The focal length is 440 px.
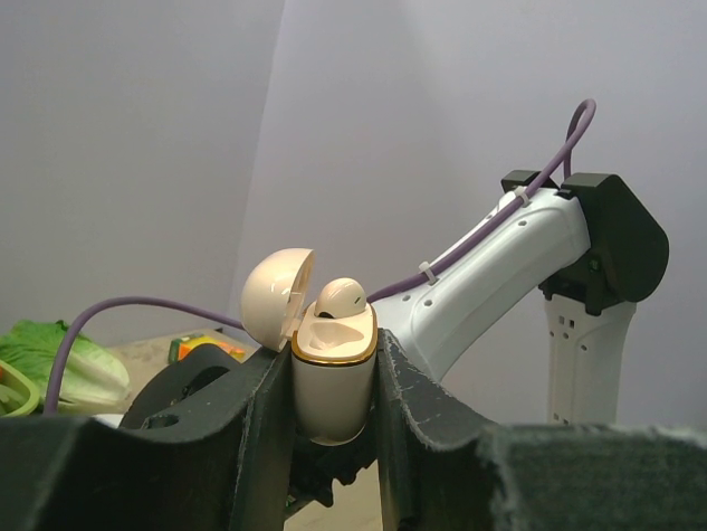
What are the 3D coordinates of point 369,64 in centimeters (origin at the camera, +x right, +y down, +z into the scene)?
(3.1, -40.3, 87.2)

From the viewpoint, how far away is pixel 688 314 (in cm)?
64.3

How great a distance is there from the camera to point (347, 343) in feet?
0.368

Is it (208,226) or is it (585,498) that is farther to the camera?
(208,226)

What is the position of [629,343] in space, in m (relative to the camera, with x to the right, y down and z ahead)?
(0.438, 0.124, 0.678)

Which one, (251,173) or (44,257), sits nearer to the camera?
(44,257)

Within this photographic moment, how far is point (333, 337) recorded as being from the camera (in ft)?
0.377

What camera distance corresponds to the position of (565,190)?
314 millimetres

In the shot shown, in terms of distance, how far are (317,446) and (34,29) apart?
670 mm

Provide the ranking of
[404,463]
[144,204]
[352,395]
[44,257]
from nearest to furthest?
[404,463], [352,395], [44,257], [144,204]

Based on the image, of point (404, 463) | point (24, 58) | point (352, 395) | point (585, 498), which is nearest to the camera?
point (585, 498)

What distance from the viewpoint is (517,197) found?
33.0 cm

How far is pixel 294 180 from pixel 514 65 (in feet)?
1.609

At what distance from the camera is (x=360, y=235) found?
896 millimetres

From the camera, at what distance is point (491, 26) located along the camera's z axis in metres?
0.758

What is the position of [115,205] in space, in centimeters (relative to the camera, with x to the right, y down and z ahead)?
(-40.7, -10.3, 74.5)

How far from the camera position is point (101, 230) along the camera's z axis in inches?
28.98

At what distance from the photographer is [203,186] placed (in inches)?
35.48

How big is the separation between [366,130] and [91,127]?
483 mm

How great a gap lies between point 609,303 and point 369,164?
0.608 meters

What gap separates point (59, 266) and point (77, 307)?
0.084 m

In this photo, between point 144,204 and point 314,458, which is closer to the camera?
point 314,458

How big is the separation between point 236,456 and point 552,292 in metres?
0.382
